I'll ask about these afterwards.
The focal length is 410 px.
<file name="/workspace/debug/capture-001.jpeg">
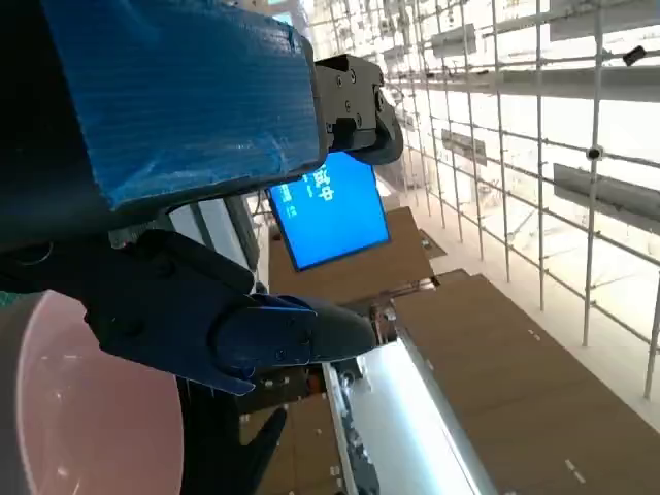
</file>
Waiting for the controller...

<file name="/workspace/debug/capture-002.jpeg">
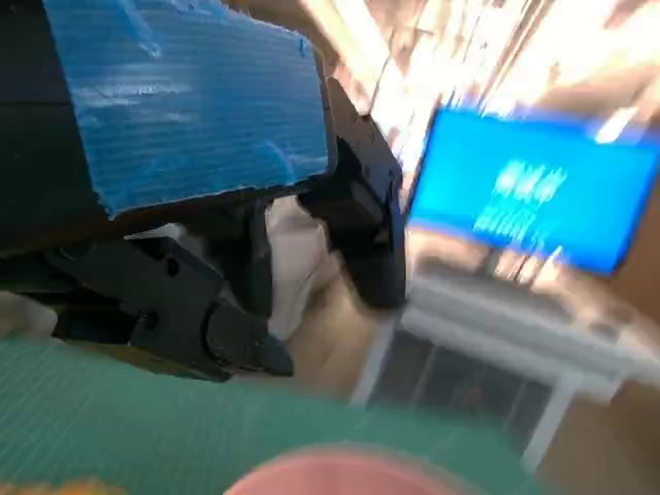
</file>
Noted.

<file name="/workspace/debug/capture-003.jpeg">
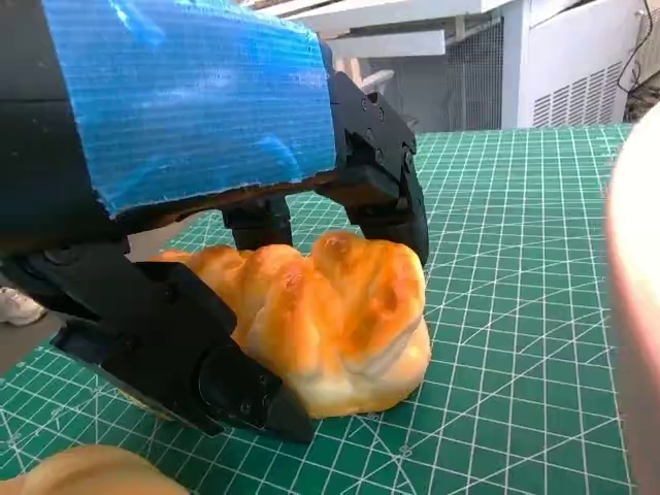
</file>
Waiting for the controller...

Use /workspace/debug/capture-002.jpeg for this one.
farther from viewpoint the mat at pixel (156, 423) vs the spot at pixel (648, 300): spot at pixel (648, 300)
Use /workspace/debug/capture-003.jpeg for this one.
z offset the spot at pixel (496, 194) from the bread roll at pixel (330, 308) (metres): 0.11
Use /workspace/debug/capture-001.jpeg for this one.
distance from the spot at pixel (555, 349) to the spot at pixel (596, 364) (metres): 0.61
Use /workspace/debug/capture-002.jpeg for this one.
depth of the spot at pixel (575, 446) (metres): 1.94
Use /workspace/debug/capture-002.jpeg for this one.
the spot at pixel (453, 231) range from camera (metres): 1.15
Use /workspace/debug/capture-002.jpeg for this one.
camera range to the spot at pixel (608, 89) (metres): 4.57
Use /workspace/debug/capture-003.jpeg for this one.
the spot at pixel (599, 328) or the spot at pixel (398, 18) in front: spot at pixel (599, 328)
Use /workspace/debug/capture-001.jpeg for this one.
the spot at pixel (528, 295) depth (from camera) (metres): 3.77
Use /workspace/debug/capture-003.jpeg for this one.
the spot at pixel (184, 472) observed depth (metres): 0.13
